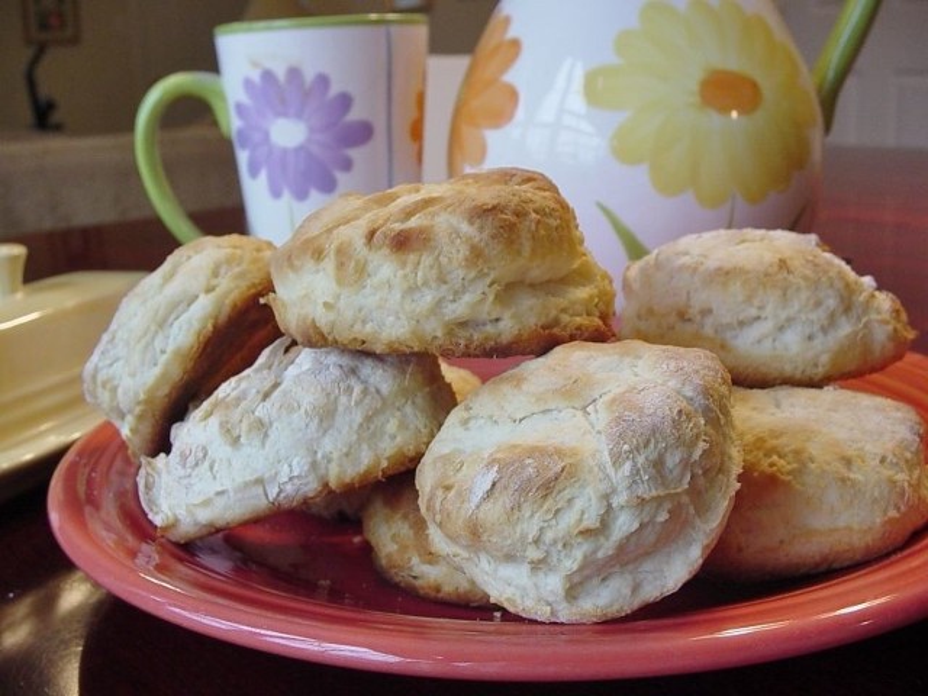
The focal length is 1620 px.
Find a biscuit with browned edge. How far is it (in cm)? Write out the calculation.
Pixel: (445, 270)
Edges: (271, 273), (599, 267)
Apparent size = sqrt((599 - 271)**2 + (273 - 267)**2) = 328 px
True size ~ 7.6 cm
Depth = focal length * true size / apparent size = 1620 * 7.6 / 328 = 37.5 cm
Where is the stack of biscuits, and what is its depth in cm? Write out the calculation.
Pixel: (514, 441)
Edges: (90, 360), (920, 435)
Apparent size = sqrt((920 - 90)**2 + (435 - 360)**2) = 833 px
True size ~ 19.2 cm
Depth = focal length * true size / apparent size = 1620 * 19.2 / 833 = 37.3 cm
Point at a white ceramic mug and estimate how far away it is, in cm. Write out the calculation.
Pixel: (300, 115)
Edges: (141, 173), (422, 68)
Apparent size = sqrt((422 - 141)**2 + (173 - 68)**2) = 300 px
True size ~ 10.4 cm
Depth = focal length * true size / apparent size = 1620 * 10.4 / 300 = 56.2 cm
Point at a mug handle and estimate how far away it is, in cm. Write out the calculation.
Pixel: (152, 152)
Edges: (161, 221), (183, 73)
Apparent size = sqrt((183 - 161)**2 + (221 - 73)**2) = 150 px
True size ~ 5.4 cm
Depth = focal length * true size / apparent size = 1620 * 5.4 / 150 = 58.3 cm
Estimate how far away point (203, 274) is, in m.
0.412
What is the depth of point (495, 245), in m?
0.368
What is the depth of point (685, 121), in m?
0.494
